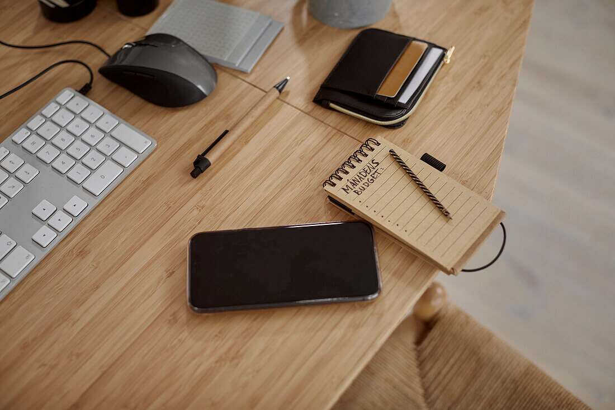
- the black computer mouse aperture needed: 6.2 cm
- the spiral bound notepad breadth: 6.3 cm
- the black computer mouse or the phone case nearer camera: The phone case
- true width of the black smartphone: 5.9 cm
